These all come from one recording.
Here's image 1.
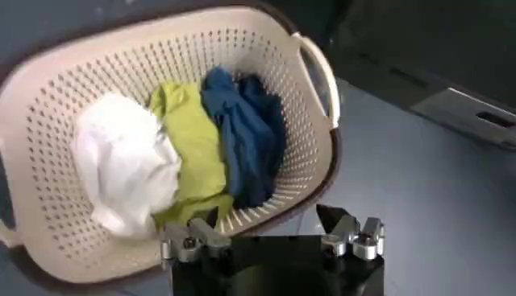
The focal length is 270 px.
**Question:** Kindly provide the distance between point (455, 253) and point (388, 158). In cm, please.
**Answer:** About 20.9 centimetres apart.

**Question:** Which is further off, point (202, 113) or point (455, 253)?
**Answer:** That's point (455, 253).

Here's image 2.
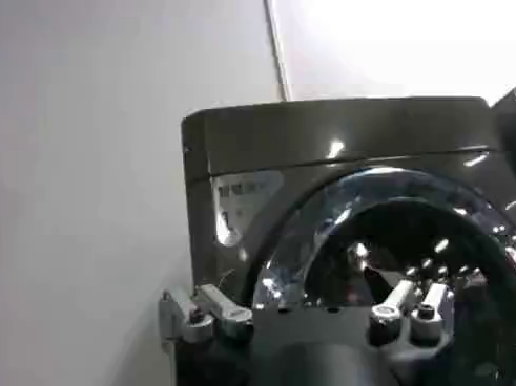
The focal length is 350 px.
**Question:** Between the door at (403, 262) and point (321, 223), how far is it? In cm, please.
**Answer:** About 18.4 centimetres, straight-line.

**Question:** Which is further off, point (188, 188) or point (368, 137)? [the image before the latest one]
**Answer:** Point (368, 137) is more distant.

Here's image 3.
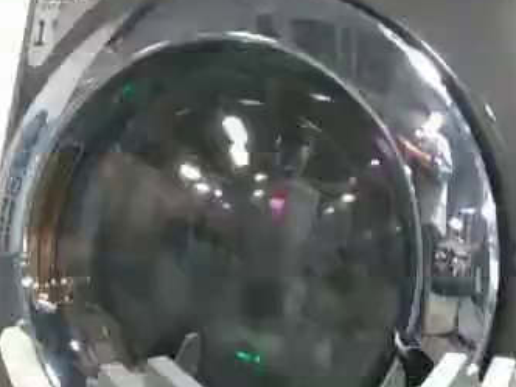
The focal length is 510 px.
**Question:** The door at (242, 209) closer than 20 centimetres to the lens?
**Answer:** nope

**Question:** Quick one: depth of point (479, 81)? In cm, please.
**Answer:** Estimated at 46.2 centimetres.

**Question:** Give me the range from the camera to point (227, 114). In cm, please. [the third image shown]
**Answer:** Maybe 54.0 centimetres.

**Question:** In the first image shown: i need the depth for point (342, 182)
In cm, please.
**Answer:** About 49.6 centimetres.

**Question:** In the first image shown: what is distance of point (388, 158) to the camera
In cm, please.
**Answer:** It's about 51.9 centimetres away.

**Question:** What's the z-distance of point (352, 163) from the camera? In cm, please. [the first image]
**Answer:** That's 50.6 centimetres.

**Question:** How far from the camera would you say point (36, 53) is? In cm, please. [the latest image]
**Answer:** I'd estimate 62.6 centimetres.

